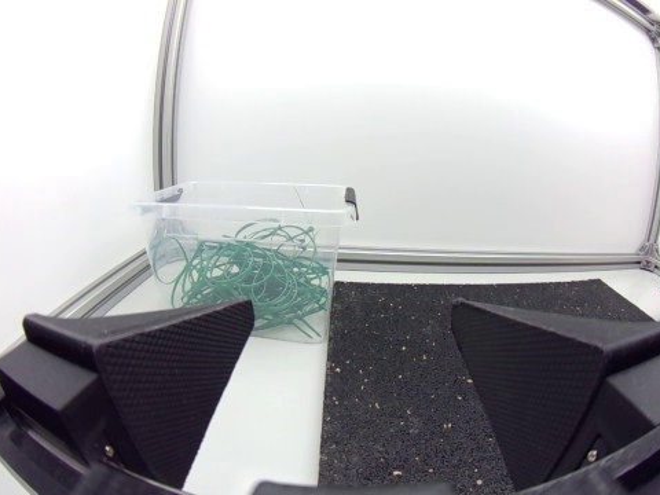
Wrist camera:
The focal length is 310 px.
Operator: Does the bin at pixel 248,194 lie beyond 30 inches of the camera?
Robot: No
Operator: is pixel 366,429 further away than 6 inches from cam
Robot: Yes
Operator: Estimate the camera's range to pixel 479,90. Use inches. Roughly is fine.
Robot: 20 inches
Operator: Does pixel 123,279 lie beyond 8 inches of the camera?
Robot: Yes
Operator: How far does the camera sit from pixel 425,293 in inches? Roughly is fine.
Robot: 19 inches
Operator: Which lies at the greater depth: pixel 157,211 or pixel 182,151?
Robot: Pixel 182,151
